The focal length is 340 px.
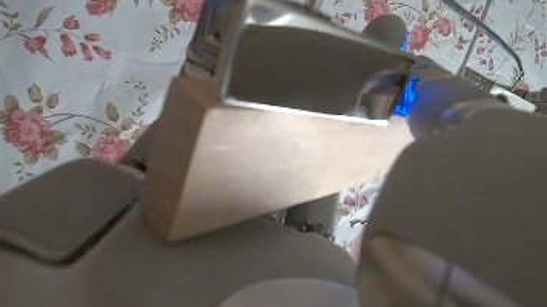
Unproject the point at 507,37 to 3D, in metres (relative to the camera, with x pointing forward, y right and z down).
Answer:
(0.766, 0.530, -0.244)

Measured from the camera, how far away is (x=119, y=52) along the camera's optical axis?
0.487 m

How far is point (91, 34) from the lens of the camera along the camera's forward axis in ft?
1.533

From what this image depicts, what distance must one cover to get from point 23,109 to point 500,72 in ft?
3.021

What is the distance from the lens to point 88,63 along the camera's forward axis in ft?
1.562

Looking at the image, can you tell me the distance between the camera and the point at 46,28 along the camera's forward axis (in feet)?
1.459

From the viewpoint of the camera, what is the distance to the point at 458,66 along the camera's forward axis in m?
0.725

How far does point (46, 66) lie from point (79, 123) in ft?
0.268

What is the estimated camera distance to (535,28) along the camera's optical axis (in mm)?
802

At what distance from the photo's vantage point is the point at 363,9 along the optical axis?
612mm

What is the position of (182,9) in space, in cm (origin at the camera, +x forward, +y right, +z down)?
(50.1, -13.7, -20.0)

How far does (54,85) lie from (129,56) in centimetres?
10.7

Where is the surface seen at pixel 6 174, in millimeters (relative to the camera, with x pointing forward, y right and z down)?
(478, -374, 26)

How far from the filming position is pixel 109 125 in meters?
0.508

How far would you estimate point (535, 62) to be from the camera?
0.819 metres
